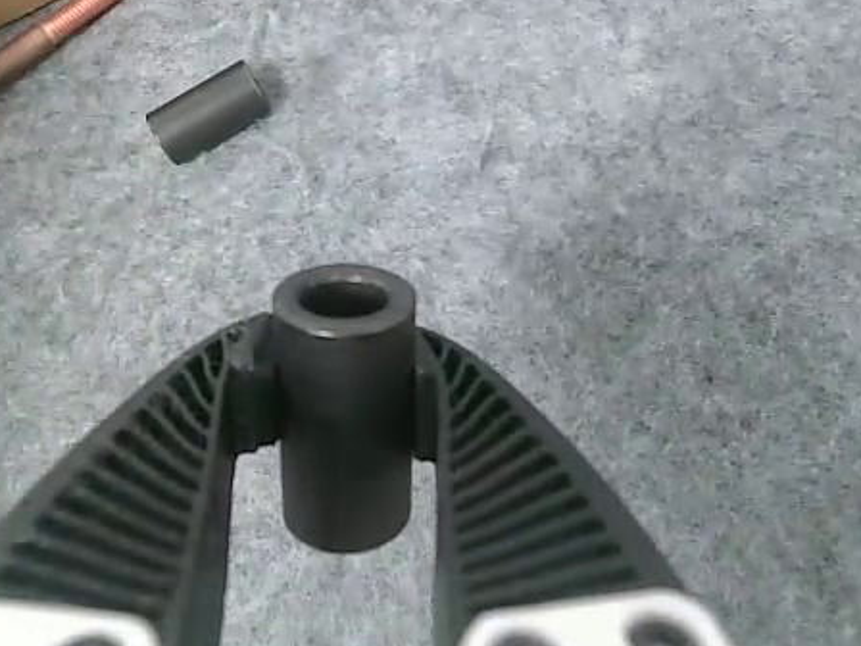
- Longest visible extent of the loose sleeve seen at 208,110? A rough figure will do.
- 34 millimeters.
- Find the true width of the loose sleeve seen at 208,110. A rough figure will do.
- 19 millimeters.
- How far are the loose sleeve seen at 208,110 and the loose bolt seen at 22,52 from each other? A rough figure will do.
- 78 millimeters.
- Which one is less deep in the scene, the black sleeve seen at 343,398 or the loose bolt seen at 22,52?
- The black sleeve.
